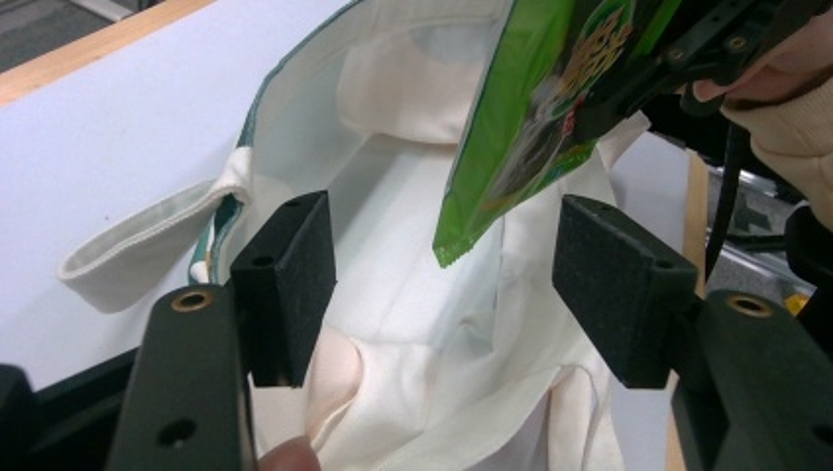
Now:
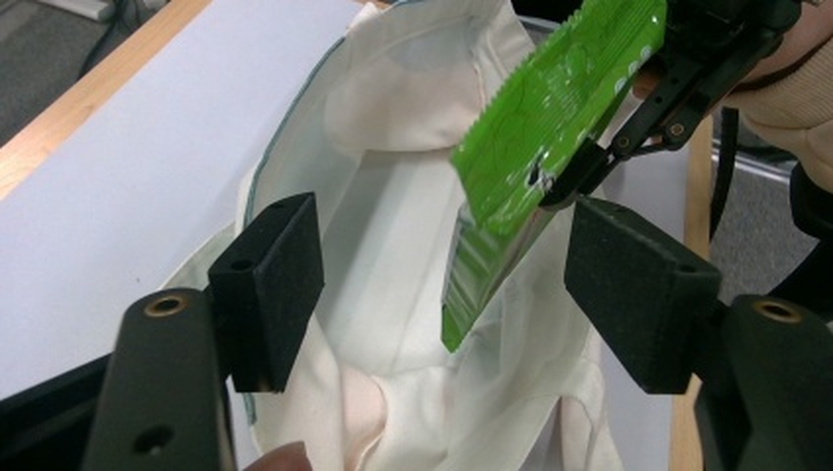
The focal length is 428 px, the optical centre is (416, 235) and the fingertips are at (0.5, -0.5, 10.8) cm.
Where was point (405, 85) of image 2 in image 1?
[423, 71]
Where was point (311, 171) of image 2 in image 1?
[311, 128]
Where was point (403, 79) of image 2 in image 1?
[422, 65]
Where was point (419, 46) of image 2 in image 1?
[441, 35]
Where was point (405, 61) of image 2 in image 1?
[426, 47]
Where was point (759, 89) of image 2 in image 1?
[780, 104]
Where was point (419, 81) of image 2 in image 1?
[436, 71]
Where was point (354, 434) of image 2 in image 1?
[322, 396]
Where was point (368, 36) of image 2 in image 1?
[396, 6]
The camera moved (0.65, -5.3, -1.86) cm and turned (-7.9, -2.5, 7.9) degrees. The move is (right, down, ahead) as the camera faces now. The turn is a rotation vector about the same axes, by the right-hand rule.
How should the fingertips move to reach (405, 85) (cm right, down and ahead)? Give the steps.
Match in image 1: (423, 71)
Lens distortion: small
With the camera's turn undone = (423, 71) rotated by (7.9, 2.5, -7.9) degrees = (414, -2)
Parallax in y = -2 − 85 = -87 px
Pixels from centre = -2 − 235 = -237 px
Depth = (focal length × move down − pixels from centre × move ahead) / parallax = (428 × (-5.3) − (-237) × (-1.86)) / (-87) = (-2268.4 − 440.82) / (-87) = -2709.22 / (-87) = 31.1 cm
Right of the camera = (x − centre x) × depth / focal length = (405 − 416) × 31.1 / 428 = -0.8 cm
Down from the camera = (y − centre y) × depth / focal length = (85 − 235) × 31.1 / 428 = -10.9 cm
Offset = (right, down, depth) − fingertips = (-0.8, -10.9, 31.1) − (0.5, -0.5, 10.8) = (-1.3, -10.4, 20.3) cm
Between the fingers? no
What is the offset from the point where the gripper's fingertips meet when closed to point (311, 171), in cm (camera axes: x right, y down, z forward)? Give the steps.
Match in image 1: (311, 128)
Lens distortion: small
With the camera's turn undone = (311, 128) rotated by (7.9, 2.5, -7.9) degrees = (308, 79)
Parallax in y = 79 − 171 = -92 px
Pixels from centre = 79 − 235 = -156 px
Depth = (focal length × move down − pixels from centre × move ahead) / parallax = (428 × (-5.3) − (-156) × (-1.86)) / (-92) = (-2268.4 − 290.16) / (-92) = -2558.56 / (-92) = 27.8 cm
Right of the camera = (x − centre x) × depth / focal length = (311 − 416) × 27.8 / 428 = -6.8 cm
Down from the camera = (y − centre y) × depth / focal length = (171 − 235) × 27.8 / 428 = -4.2 cm
Offset = (right, down, depth) − fingertips = (-6.8, -4.2, 27.8) − (0.5, -0.5, 10.8) = (-7.3, -3.7, 17.0) cm
Between the fingers? no
